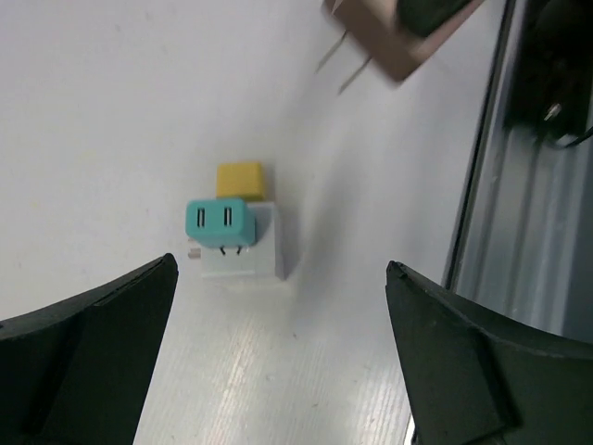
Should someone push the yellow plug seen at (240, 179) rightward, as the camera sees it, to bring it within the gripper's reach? yes
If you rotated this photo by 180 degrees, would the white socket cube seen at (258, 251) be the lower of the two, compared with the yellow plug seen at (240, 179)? no
